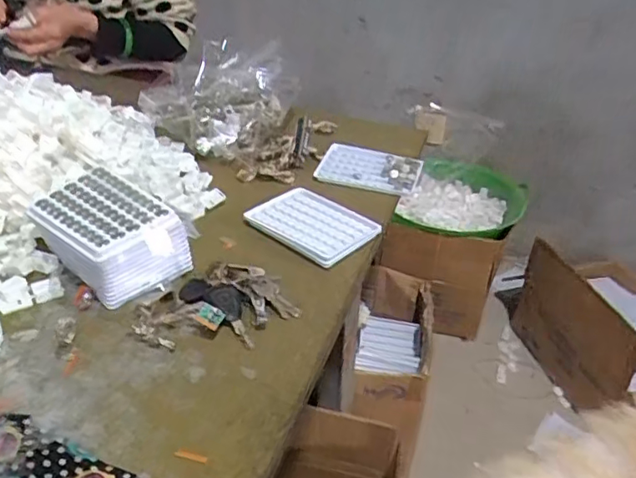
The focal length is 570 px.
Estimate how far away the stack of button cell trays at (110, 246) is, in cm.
56.1
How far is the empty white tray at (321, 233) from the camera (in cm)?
64.3
